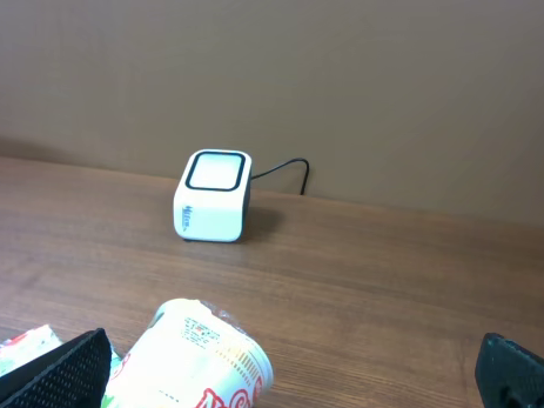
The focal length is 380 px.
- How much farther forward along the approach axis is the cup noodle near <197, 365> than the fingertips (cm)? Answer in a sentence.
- Moving straight along its axis, the tool tip reaches the level of the cup noodle near <197, 365> after 9 centimeters.
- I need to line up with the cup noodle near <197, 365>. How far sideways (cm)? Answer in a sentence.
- The arm's lateral step to align the jaws with the cup noodle near <197, 365> is 6 centimeters left.
